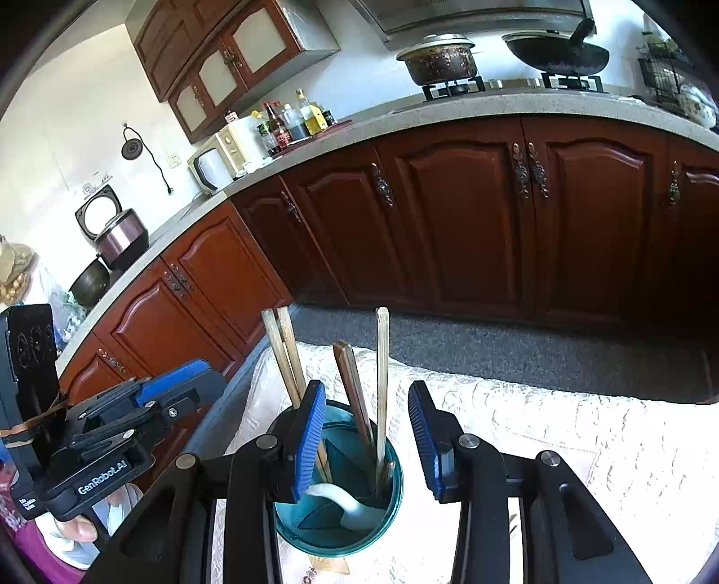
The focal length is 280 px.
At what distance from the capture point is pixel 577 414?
197mm

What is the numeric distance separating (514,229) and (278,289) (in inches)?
46.97

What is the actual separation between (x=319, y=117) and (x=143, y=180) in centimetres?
112.8

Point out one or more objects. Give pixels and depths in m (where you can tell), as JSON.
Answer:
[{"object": "pale chopstick", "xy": [382, 373]}, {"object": "white spoon", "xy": [337, 494]}, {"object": "pink-and-white tablecloth", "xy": [561, 426], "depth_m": 0.203}, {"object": "teal cup", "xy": [337, 545]}]

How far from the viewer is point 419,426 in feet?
0.336

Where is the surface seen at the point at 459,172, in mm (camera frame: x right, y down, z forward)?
(255, -386, 630)

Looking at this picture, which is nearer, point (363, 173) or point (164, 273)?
point (363, 173)

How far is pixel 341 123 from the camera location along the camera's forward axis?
95.1 centimetres

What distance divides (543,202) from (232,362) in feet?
4.644

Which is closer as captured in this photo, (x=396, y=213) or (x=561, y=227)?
(x=561, y=227)

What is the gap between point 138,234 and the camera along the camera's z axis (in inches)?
33.12

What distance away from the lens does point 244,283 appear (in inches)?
50.14

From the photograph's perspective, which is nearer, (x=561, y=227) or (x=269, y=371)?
(x=269, y=371)

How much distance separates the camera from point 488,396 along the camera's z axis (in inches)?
9.90

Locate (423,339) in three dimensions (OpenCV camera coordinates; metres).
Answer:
(0.243, 0.082, 1.092)

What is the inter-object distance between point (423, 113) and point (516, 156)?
24.9cm

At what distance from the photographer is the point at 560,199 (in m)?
0.533

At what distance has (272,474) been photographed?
7.1cm
